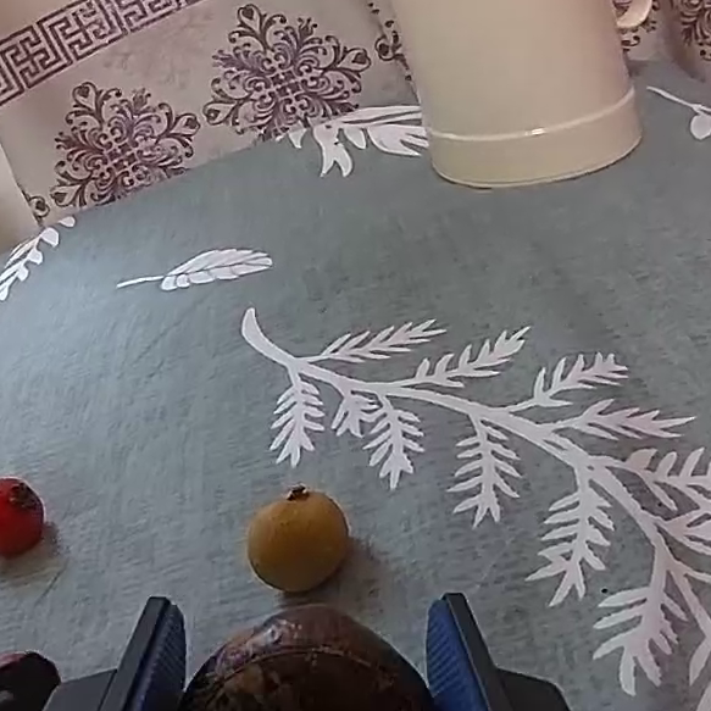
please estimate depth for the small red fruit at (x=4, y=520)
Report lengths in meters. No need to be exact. ~0.26m
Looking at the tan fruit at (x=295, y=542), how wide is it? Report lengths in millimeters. ~29mm
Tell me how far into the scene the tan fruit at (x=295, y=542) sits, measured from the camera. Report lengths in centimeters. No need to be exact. ~20cm
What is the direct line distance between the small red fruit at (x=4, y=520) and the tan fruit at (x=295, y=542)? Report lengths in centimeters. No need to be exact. ~13cm
